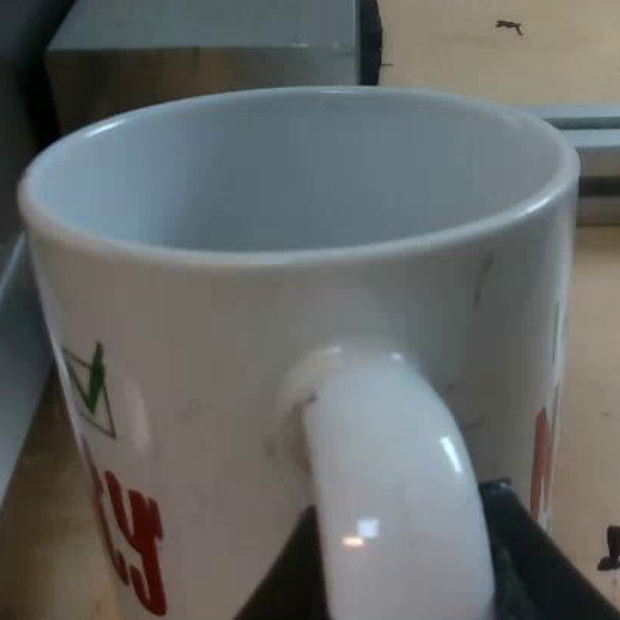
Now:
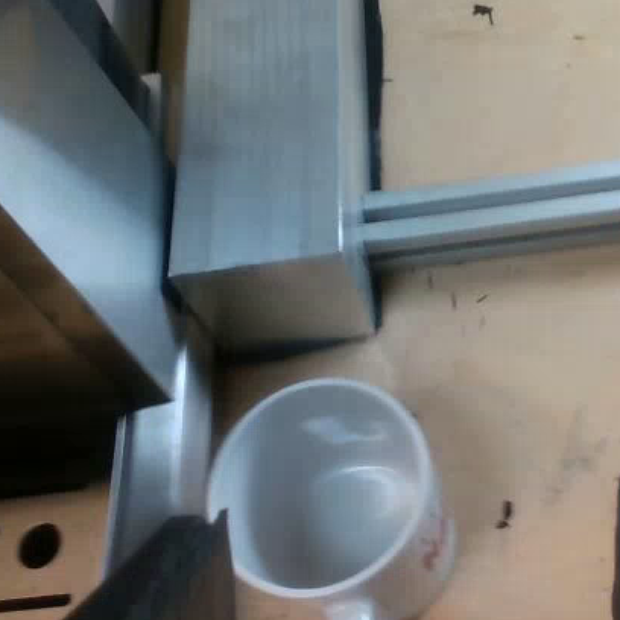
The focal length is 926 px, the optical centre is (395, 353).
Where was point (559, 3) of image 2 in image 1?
[602, 26]
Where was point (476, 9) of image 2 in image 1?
[500, 23]
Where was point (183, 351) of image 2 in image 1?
hidden
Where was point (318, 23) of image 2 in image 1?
out of view
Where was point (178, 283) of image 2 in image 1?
[59, 72]
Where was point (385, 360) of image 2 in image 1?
hidden
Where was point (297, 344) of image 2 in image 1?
hidden
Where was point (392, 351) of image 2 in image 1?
hidden
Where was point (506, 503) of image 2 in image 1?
[594, 527]
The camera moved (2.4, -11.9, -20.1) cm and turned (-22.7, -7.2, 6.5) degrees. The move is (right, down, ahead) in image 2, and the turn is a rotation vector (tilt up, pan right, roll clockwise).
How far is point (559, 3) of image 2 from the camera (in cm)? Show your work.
Match in image 1: (602, 26)
Lens distortion: small
With the camera's turn undone = (602, 26) rotated by (22.7, 7.2, -6.5) degrees = (732, -553)
Disparity in y = -553 - 3 = -556 px
Pixels from centre = -553 - 353 = -906 px
Depth = (focal length * move down - pixels from centre * move ahead) / disparity = (926 * (-11.9) - (-906) * (-20.1)) / (-556) = (-11019.4 - 18210.6) / (-556) = -29230 / (-556) = 52.6 cm
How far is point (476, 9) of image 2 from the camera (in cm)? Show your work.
Match in image 1: (500, 23)
Lens distortion: small
With the camera's turn undone = (500, 23) rotated by (22.7, 7.2, -6.5) degrees = (593, -528)
Disparity in y = -528 - 9 = -537 px
Pixels from centre = -528 - 353 = -881 px
Depth = (focal length * move down - pixels from centre * move ahead) / disparity = (926 * (-11.9) - (-881) * (-20.1)) / (-537) = (-11019.4 - 17708.1) / (-537) = -28727.5 / (-537) = 53.5 cm
